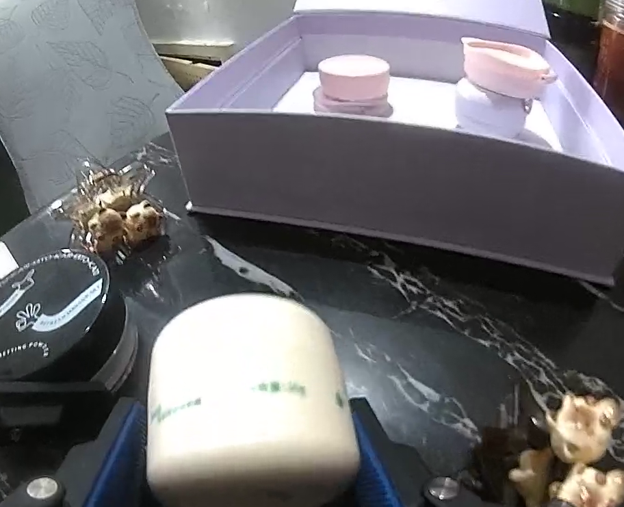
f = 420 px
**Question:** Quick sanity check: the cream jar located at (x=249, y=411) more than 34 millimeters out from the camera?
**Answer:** Yep.

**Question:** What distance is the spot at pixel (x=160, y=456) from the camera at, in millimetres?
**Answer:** 79 millimeters.

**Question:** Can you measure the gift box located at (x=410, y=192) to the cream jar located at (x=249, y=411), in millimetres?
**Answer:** 126 millimeters.

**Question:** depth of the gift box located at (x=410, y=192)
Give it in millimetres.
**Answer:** 178 millimeters.

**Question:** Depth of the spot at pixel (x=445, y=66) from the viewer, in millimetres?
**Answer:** 334 millimeters.

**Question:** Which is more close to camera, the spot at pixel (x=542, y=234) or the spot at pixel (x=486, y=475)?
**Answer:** The spot at pixel (x=486, y=475).

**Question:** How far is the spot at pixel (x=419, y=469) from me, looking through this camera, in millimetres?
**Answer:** 81 millimeters.

